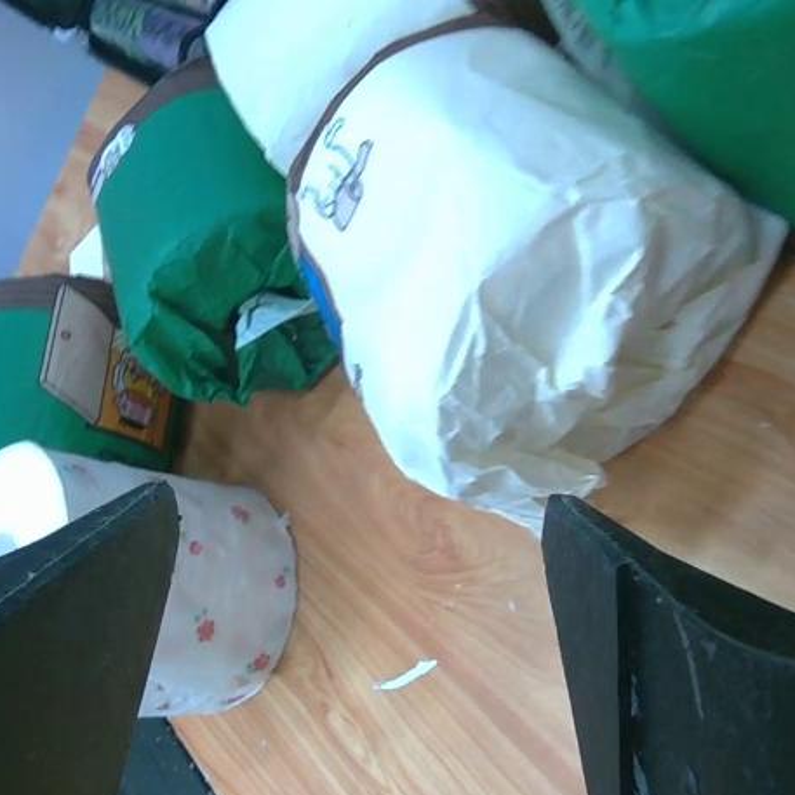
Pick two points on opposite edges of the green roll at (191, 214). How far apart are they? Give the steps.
Actual size ≈ 15.1 cm
Edges: (153, 87), (248, 399)
Apparent size = sqrt((248 - 153)^2 + (399 - 87)^2) = 326 px
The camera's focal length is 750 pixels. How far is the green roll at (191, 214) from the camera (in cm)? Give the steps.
Depth = focal length * actual size / apparent size = 750 * 15.1 / 326 = 34.7 cm
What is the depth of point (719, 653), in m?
0.07
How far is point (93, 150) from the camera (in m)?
0.62
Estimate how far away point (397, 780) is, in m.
0.29
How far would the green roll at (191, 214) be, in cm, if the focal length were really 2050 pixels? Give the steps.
Depth = focal length * actual size / apparent size = 2050 * 15.1 / 326 = 95.0 cm
